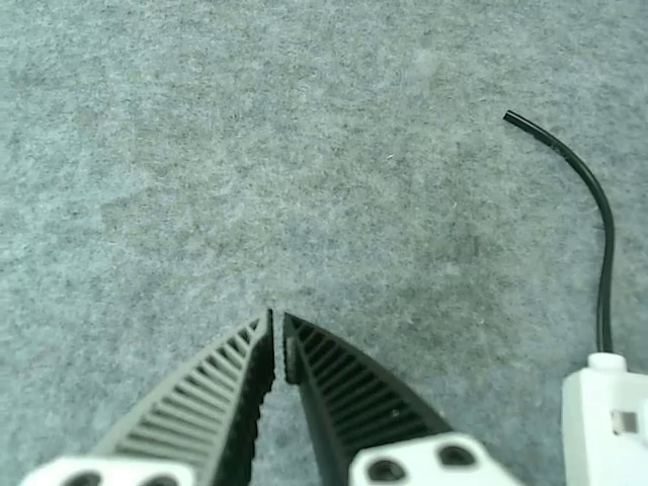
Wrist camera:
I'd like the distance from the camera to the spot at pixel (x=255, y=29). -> roughly 23.8 cm
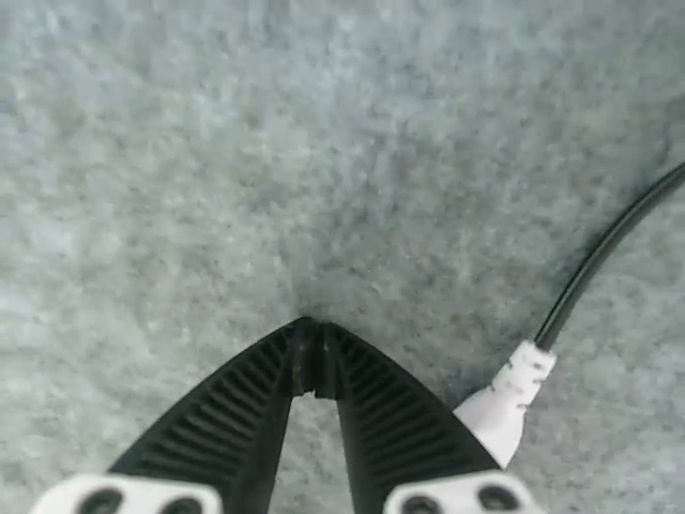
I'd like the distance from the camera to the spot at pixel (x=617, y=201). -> roughly 10.5 cm
